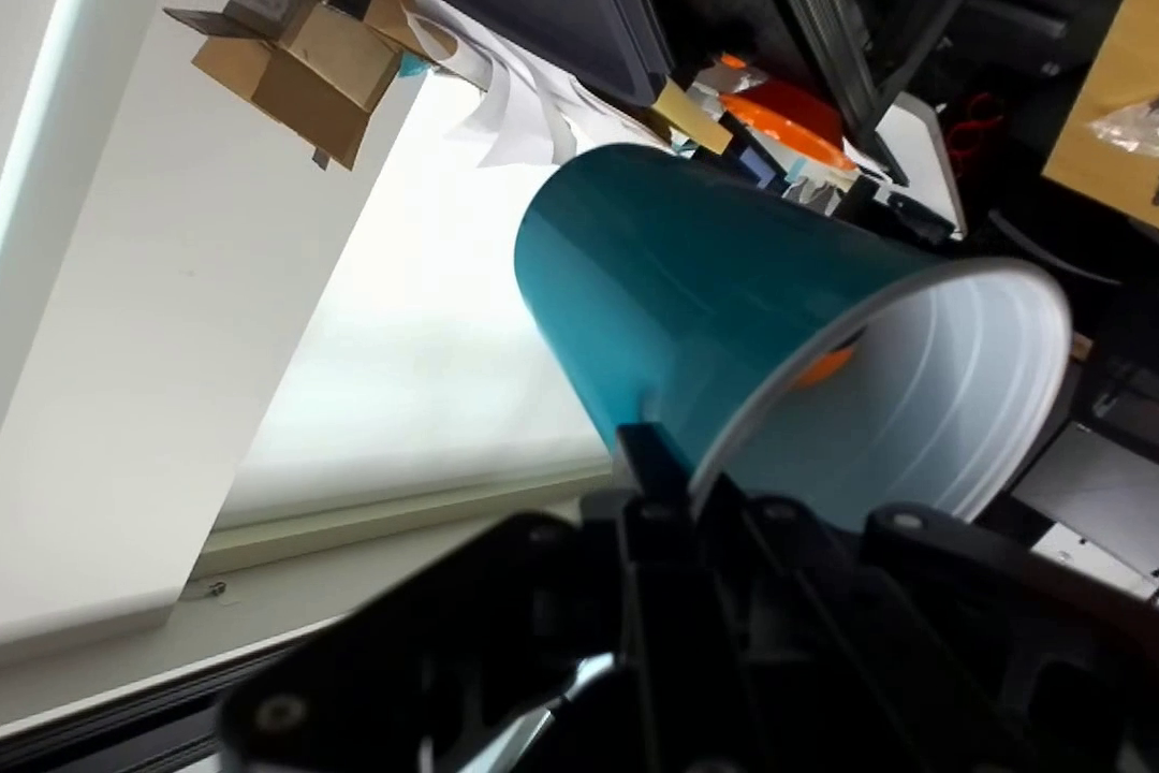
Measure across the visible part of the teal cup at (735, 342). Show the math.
True size ≈ 13.2 cm
Edges: (516, 276), (1035, 433)
Apparent size = √((1035 − 516)² + (433 − 276)²) = 542 px
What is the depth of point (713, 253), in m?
0.16
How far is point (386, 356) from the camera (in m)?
2.23
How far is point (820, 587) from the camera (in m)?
0.10
